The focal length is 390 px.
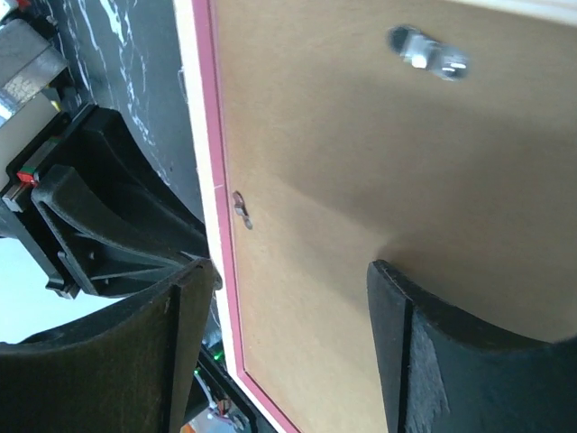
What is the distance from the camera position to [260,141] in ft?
0.584

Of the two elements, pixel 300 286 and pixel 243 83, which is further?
pixel 300 286

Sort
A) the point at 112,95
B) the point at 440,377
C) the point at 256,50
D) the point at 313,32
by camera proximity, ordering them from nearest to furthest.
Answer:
the point at 440,377 < the point at 313,32 < the point at 256,50 < the point at 112,95

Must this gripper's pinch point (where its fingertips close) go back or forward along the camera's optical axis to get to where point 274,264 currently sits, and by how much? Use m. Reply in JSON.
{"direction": "forward", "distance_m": 0.068}

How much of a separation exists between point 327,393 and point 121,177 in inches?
6.99

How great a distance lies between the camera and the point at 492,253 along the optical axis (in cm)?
11.2

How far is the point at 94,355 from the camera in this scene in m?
0.067

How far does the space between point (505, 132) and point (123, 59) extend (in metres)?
0.269

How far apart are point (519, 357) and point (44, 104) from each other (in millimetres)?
237

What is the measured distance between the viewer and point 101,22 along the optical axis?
0.285m

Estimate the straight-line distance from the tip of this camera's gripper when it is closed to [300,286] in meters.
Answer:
0.060

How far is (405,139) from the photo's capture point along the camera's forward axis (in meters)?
0.119

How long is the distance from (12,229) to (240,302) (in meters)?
0.142

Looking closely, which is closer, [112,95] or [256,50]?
[256,50]

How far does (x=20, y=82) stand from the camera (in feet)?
0.522

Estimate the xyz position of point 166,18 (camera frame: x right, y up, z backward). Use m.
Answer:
(-0.066, 0.107, -0.214)

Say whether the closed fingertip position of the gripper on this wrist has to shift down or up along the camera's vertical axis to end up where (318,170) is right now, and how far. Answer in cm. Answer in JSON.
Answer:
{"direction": "up", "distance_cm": 3.7}

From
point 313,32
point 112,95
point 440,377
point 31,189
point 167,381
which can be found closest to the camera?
point 440,377

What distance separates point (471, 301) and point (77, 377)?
0.367 ft

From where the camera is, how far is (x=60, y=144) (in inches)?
8.06

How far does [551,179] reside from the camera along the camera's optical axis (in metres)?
0.091

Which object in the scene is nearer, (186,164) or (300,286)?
(300,286)

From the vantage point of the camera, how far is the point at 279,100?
0.157m

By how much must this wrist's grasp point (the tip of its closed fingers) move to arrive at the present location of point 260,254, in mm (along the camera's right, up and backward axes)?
(-16, -3, -76)

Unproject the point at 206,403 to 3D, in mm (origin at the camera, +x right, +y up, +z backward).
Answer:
(-104, -240, -503)

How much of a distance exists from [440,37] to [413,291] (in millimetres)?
66

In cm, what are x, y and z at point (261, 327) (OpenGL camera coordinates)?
(-1.9, -7.7, -27.2)
